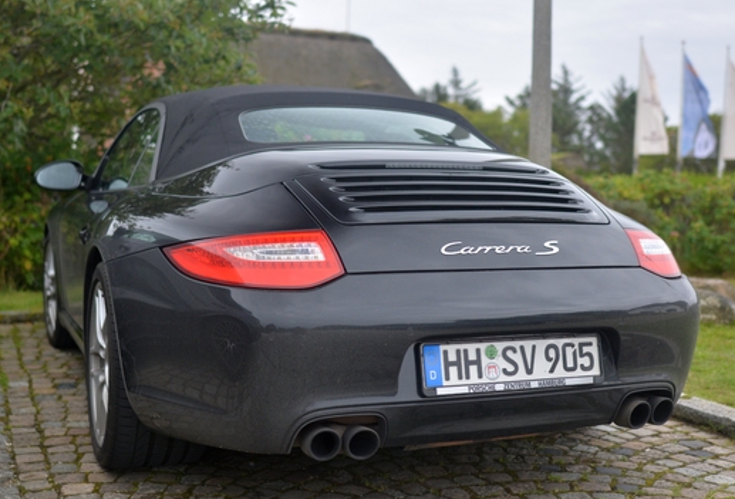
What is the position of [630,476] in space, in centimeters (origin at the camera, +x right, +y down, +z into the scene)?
(99, 86, 368)

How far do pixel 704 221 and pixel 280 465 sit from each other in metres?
8.50

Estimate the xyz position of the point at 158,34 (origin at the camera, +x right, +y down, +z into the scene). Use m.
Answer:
(-1.63, -1.67, 7.60)

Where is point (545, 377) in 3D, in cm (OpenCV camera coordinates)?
(55, 40, 302)

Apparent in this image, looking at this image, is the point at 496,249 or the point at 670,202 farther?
the point at 670,202

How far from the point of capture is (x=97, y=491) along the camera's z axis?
345cm

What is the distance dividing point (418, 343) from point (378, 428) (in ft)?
0.91

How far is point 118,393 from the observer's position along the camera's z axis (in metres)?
3.37

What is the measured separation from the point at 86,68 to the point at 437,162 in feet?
18.8

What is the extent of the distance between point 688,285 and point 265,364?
5.21 feet

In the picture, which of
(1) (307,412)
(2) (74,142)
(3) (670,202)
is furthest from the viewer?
(3) (670,202)

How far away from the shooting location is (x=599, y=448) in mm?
4074

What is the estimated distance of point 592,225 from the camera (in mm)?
3337

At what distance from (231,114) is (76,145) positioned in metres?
5.03

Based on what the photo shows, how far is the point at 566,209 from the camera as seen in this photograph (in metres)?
3.36

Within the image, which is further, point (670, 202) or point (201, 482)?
point (670, 202)

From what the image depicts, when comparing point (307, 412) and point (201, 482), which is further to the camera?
point (201, 482)

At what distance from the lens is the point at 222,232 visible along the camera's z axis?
2.97 meters

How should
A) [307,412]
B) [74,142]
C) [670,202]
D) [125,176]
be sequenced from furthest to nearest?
[670,202]
[74,142]
[125,176]
[307,412]

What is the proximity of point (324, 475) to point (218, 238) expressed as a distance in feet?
3.81

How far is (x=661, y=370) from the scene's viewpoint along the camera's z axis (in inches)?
127

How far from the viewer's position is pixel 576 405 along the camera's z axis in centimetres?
308

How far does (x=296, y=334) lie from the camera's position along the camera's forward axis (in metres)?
2.73
